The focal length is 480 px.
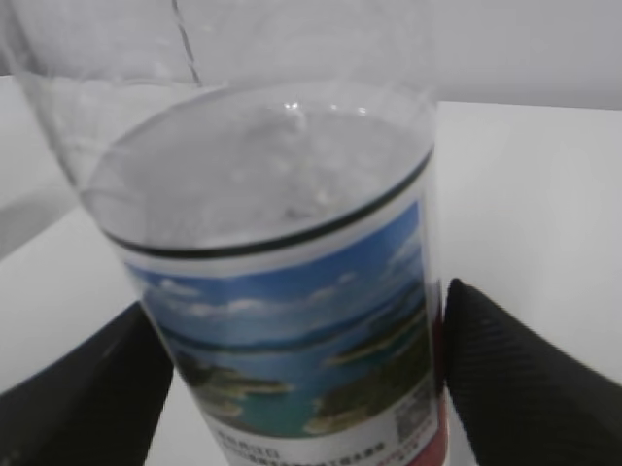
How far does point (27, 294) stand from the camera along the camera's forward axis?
0.252 m

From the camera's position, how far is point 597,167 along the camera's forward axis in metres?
0.254

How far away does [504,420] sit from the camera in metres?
0.084

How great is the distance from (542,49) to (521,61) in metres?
0.016

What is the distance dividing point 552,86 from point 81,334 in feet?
1.118

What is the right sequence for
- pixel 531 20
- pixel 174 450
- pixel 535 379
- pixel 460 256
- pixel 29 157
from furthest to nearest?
1. pixel 29 157
2. pixel 531 20
3. pixel 460 256
4. pixel 174 450
5. pixel 535 379

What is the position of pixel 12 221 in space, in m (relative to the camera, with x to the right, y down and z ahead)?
(-0.203, 0.004, 0.325)

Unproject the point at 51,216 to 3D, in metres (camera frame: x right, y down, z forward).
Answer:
(-0.175, 0.001, 0.320)

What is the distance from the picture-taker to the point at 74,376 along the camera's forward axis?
0.078 metres

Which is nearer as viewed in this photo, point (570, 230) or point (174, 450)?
point (174, 450)

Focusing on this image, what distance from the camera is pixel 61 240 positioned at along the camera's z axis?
0.292 meters

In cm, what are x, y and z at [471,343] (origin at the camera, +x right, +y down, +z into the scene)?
(3.2, 2.6, 9.8)

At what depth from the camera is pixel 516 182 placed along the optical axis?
25.6 cm

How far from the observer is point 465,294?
0.345 ft

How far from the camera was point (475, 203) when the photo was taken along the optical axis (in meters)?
0.247

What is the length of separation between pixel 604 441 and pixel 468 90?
1.155 feet

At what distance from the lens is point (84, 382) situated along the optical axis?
2.99 inches

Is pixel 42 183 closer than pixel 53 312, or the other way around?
pixel 53 312

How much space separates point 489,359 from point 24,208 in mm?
344

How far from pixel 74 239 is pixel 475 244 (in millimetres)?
230

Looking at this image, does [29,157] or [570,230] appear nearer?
[570,230]

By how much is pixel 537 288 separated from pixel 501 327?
4.50 inches

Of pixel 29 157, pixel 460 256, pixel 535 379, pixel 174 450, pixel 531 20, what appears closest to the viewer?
pixel 535 379
